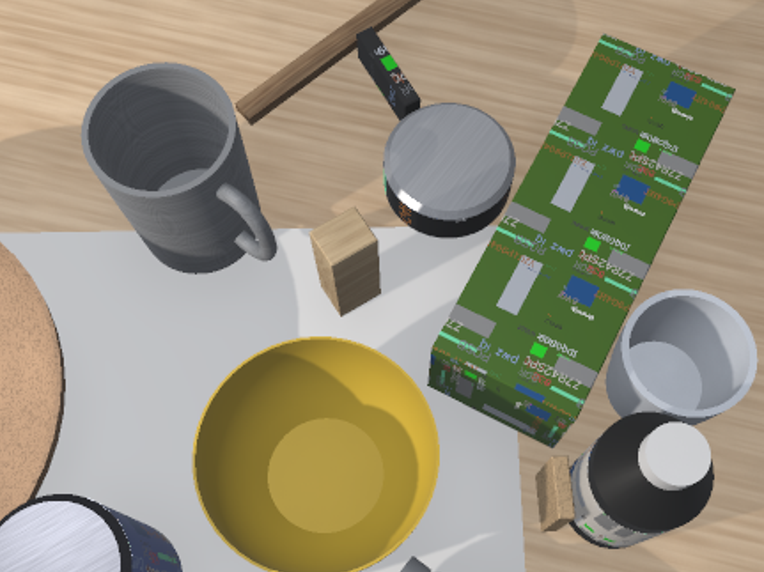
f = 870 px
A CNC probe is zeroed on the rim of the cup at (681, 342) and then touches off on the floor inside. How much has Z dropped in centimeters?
6.2 centimeters

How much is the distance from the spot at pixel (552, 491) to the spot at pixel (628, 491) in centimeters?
6.2 centimeters

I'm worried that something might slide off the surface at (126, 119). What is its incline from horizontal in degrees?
89 degrees

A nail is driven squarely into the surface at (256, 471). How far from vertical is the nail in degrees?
49 degrees

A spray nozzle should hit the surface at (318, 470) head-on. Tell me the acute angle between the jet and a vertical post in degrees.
0 degrees

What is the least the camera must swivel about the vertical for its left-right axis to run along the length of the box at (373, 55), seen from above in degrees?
61 degrees

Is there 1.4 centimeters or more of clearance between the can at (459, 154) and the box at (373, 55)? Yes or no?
No

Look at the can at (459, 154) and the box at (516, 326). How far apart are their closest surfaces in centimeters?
1.1 centimeters

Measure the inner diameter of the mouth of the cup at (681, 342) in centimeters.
6.7 centimeters

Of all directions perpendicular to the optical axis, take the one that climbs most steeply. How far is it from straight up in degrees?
67 degrees

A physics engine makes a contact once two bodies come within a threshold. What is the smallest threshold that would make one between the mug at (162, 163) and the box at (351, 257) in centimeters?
2.2 centimeters

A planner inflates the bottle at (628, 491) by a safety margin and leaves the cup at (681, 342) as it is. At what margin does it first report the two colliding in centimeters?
1.0 centimeters

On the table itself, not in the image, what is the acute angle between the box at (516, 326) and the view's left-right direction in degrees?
62 degrees

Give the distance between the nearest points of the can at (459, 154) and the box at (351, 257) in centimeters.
4.0 centimeters

